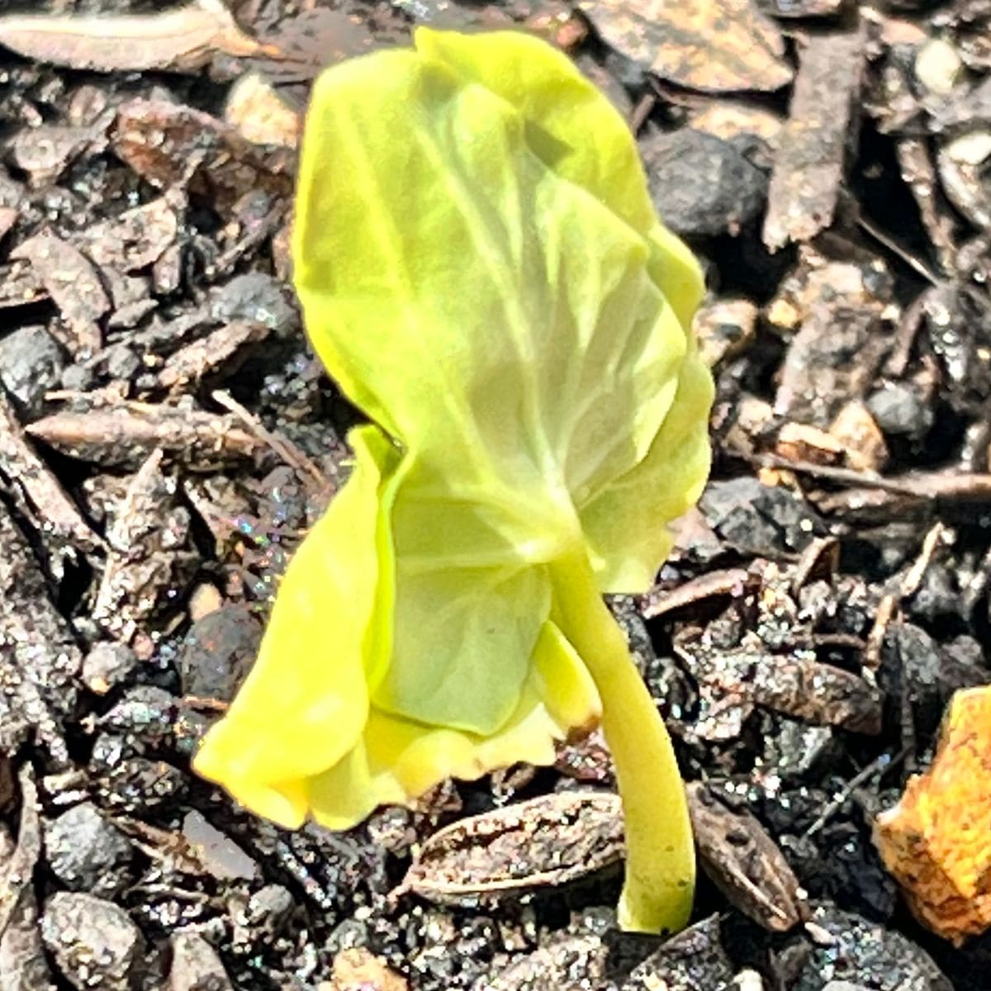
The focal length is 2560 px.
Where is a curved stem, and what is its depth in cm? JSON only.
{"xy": [633, 759], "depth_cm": 10.6}
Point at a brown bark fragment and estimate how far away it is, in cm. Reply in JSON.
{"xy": [813, 139], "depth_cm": 14.6}
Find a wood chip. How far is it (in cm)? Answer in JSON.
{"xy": [148, 436], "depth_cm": 13.0}
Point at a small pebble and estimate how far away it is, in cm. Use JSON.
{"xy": [86, 851], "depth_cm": 11.8}
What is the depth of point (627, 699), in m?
0.104
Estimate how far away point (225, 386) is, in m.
0.134
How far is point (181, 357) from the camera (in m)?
0.134
